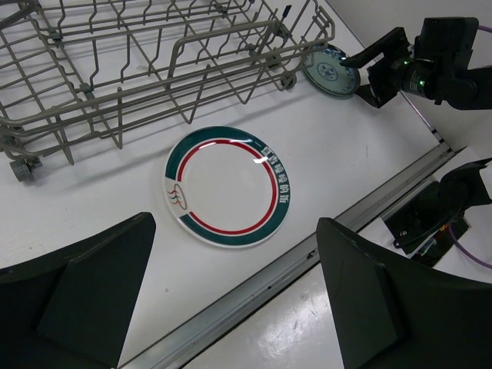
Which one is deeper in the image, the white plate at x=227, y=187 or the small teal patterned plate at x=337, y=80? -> The small teal patterned plate.
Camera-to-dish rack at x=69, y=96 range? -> 42.9cm.
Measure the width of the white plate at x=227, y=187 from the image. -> 19.6cm.
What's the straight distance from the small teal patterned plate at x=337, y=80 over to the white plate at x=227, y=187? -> 39.2cm.
